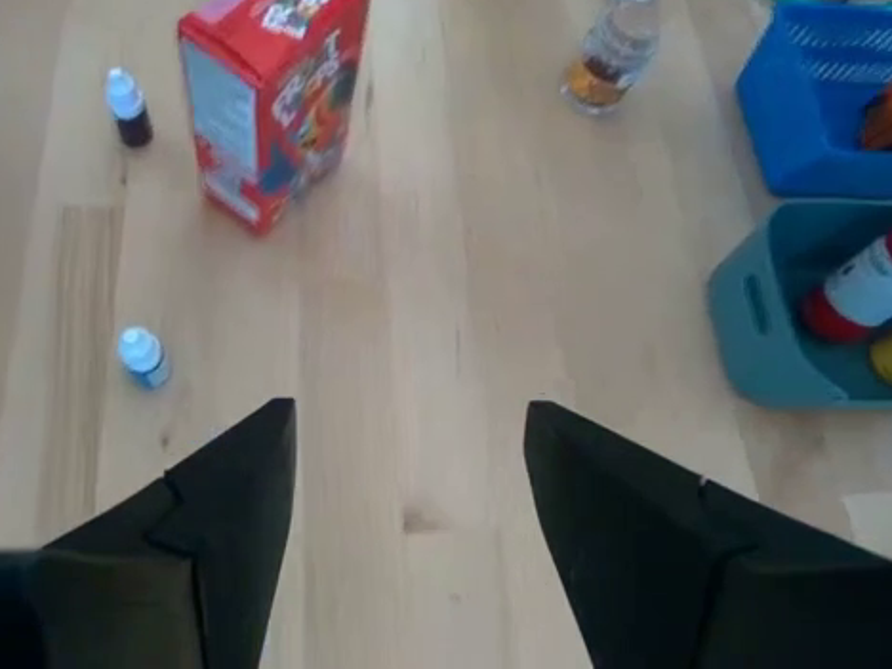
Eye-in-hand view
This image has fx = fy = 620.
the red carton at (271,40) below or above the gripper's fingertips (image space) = above
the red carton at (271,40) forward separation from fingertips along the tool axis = 6.2 inches
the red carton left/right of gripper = left
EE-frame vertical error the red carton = up: 2.9 inches
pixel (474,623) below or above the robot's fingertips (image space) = below
